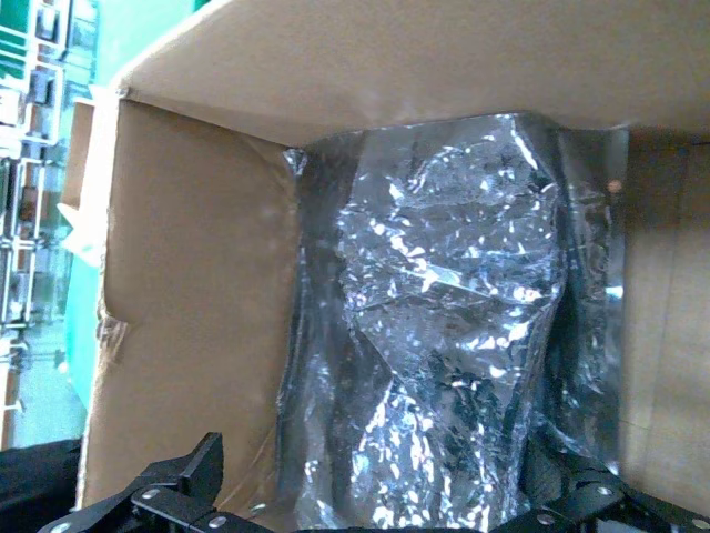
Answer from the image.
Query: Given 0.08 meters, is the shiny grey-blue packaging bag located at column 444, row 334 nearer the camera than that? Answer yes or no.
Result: no
